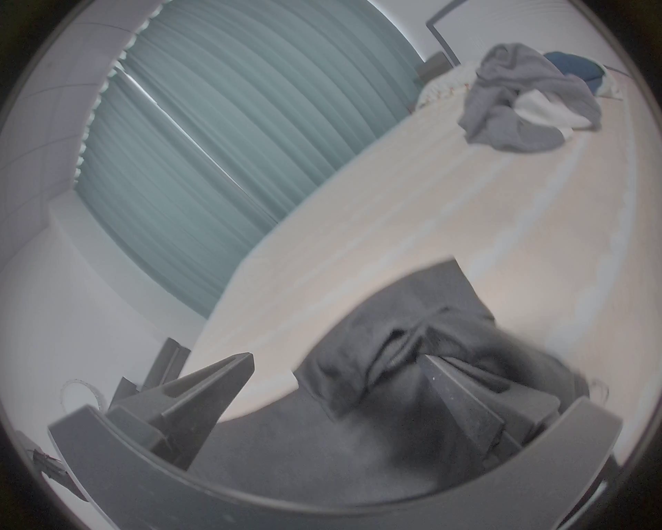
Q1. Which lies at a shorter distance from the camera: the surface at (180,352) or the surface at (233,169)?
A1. The surface at (233,169).

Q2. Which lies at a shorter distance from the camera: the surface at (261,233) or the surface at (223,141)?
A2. The surface at (223,141).

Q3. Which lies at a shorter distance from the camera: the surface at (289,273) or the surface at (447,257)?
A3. The surface at (447,257).

